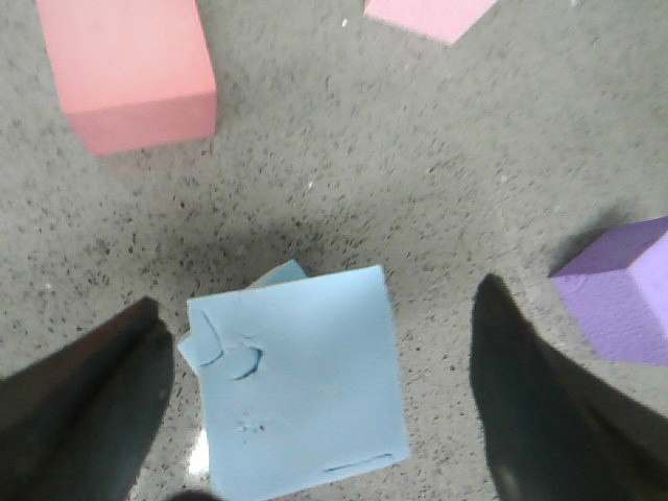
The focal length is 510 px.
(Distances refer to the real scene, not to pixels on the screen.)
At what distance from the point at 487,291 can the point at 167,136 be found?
7.75 inches

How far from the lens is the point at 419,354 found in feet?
0.94

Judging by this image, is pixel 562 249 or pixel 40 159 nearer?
pixel 40 159

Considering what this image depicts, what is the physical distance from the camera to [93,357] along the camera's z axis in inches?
3.14

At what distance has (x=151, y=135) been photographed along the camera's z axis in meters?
0.25

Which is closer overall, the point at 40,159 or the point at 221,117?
the point at 40,159

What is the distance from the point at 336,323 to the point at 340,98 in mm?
174

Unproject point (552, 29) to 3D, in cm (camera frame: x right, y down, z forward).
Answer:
(14.4, -13.1, 34.2)

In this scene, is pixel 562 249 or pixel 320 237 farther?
pixel 562 249

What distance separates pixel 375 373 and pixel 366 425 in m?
0.01

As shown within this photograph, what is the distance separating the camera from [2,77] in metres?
0.25

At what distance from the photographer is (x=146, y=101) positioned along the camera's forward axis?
20.9 centimetres

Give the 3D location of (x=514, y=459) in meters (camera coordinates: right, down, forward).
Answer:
(0.031, 0.040, 0.089)

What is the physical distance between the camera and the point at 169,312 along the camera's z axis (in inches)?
10.06

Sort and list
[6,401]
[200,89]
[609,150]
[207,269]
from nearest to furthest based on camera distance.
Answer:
1. [6,401]
2. [200,89]
3. [207,269]
4. [609,150]

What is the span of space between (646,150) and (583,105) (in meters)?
0.05

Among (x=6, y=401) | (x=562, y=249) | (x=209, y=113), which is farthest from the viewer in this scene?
(x=562, y=249)

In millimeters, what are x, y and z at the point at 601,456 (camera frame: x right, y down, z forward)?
(35, 30, 68)

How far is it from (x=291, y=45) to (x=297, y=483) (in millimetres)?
230

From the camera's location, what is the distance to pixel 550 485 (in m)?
0.08

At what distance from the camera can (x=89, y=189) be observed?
0.832ft

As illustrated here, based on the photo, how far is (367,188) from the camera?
0.29 m

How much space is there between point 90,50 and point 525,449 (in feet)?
0.67
